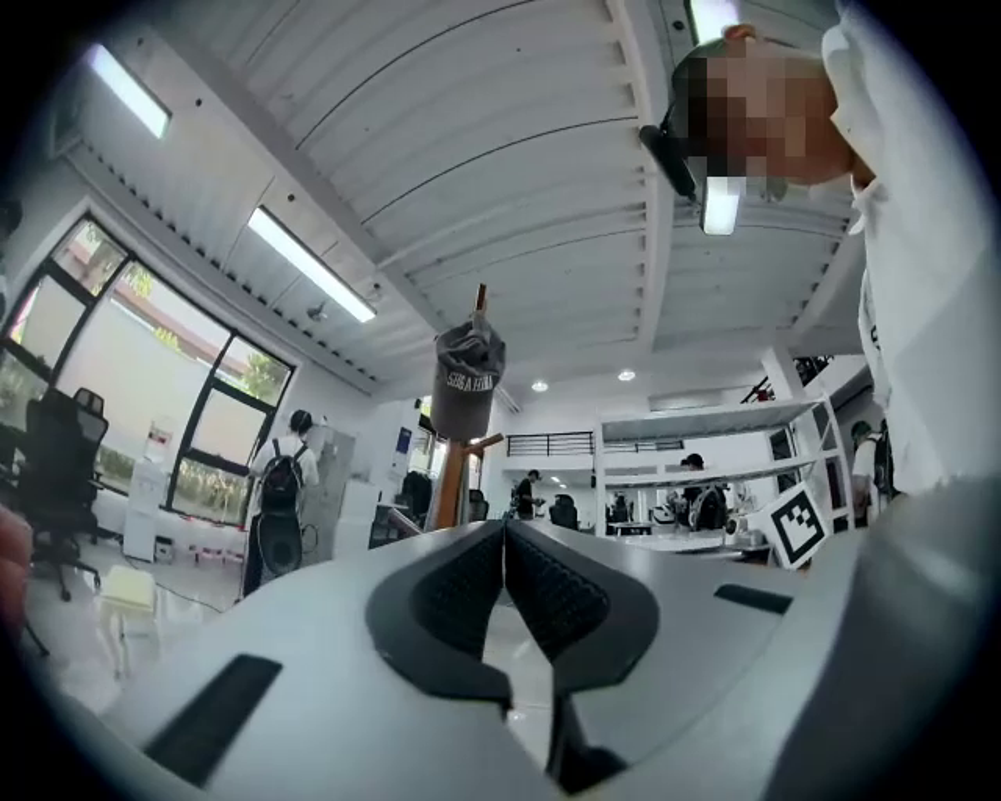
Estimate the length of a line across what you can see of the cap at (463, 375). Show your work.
True span ≈ 11.9 cm
Edge pixels: (435, 373), (499, 379)
Span in pixels = sqrt((499 - 435)^2 + (379 - 373)^2) = 64 px
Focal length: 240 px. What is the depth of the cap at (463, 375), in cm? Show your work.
Depth = focal length * true span / span in pixels = 240 * 11.9 / 64 = 44.6 cm
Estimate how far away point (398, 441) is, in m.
4.039
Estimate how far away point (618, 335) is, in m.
2.305
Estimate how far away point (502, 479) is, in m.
6.845
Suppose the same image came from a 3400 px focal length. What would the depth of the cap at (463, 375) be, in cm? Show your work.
Depth = focal length * true span / span in pixels = 3400 * 11.9 / 64 = 632.2 cm
